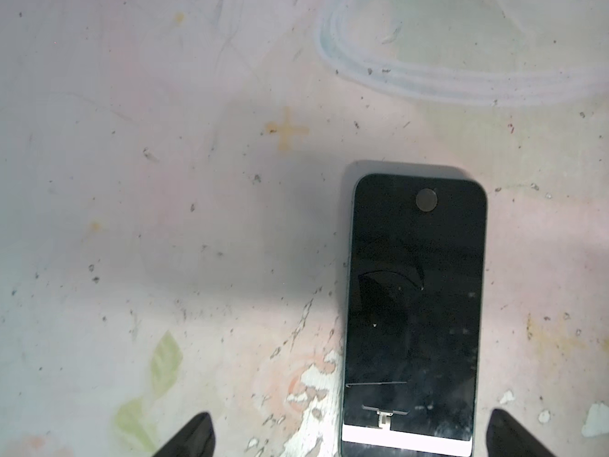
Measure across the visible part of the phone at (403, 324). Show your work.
Real size: about 7.1 cm
Edge pixels: (347, 321), (479, 329)
Apparent size = sqrt((479 - 347)^2 + (329 - 321)^2) = 132 px
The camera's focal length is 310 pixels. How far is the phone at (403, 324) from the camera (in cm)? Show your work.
Distance from the camera = focal length * real size / apparent size = 310 * 7.1 / 132 = 16.7 cm
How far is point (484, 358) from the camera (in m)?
0.17
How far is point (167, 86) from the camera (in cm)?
17.2
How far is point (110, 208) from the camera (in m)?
0.17
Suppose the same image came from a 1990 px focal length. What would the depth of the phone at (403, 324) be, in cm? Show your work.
Distance from the camera = focal length * real size / apparent size = 1990 * 7.1 / 132 = 107.0 cm
